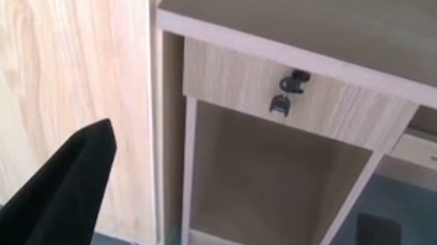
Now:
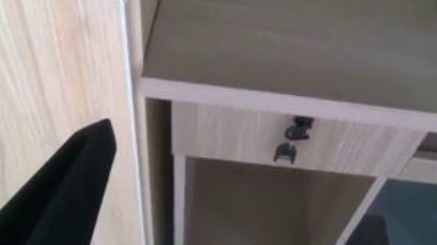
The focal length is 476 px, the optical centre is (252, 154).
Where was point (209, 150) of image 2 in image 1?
[216, 95]
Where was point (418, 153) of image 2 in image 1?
[413, 131]
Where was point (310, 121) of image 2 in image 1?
[307, 77]
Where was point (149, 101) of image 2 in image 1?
[166, 34]
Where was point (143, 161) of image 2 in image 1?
[156, 96]
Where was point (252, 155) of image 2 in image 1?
[253, 105]
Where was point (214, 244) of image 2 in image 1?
[224, 210]
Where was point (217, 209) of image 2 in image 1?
[234, 180]
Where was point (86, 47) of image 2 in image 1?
out of view
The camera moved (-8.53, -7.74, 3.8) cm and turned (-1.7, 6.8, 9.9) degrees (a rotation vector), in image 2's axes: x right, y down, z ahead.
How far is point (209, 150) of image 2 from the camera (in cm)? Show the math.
Same point in image 1: (216, 95)
Lens distortion: small
Without the rotation = (216, 95) rotated by (1.7, -6.8, -9.9) degrees = (147, 92)
Parallax in x = 147 - 209 = -62 px
Pixels from centre = 147 - 252 = -105 px
Depth = (focal length · move right - pixels from centre · move ahead) / parallax = (476 · (-8.53) - (-105) · 3.8) / (-62) = (-4060.28 - (-399)) / (-62) = -3661.28 / (-62) = 59.1 cm
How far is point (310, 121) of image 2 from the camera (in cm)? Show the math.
Same point in image 1: (307, 77)
Lens distortion: small
Without the rotation = (307, 77) rotated by (1.7, -6.8, -9.9) degrees = (235, 59)
Parallax in x = 235 - 310 = -75 px
Pixels from centre = 235 - 252 = -17 px
Depth = (focal length · move right - pixels from centre · move ahead) / parallax = (476 · (-8.53) - (-17) · 3.8) / (-75) = (-4060.28 - (-64.6)) / (-75) = -3995.68 / (-75) = 53.3 cm
